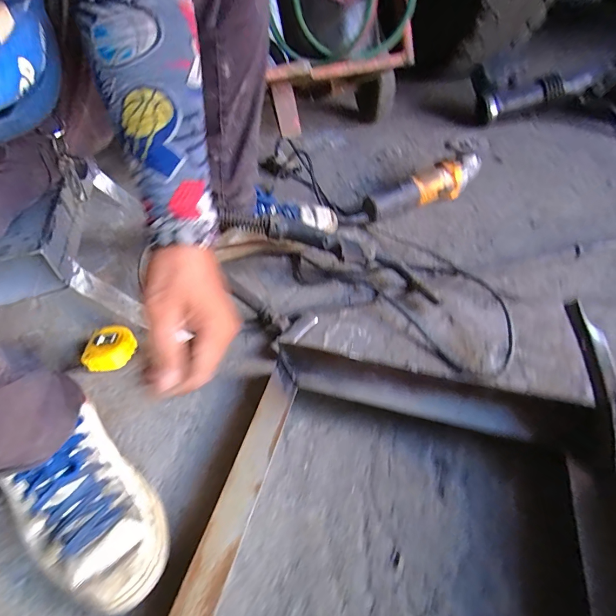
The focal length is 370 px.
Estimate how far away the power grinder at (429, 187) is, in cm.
73.3
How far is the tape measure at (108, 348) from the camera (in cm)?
52.8
